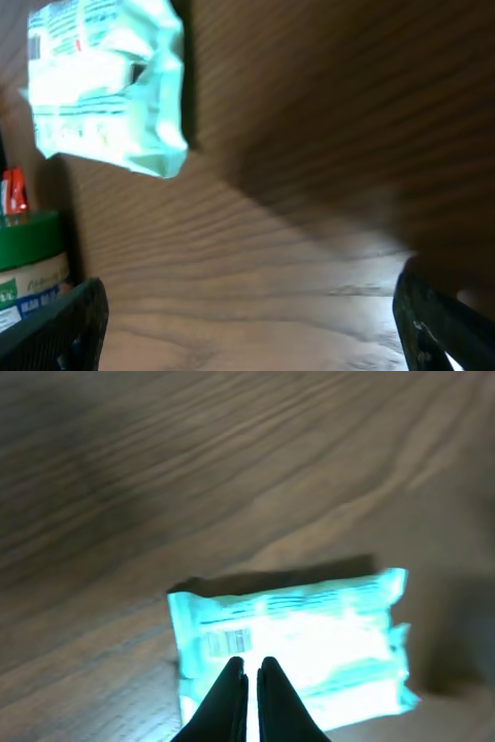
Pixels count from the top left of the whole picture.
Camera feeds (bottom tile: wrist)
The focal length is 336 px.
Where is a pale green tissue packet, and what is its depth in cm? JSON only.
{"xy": [298, 643], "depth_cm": 16.6}
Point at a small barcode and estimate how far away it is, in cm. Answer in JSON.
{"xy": [231, 641], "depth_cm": 15.9}
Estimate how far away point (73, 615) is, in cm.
15.8
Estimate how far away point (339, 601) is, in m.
0.174
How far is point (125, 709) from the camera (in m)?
0.161
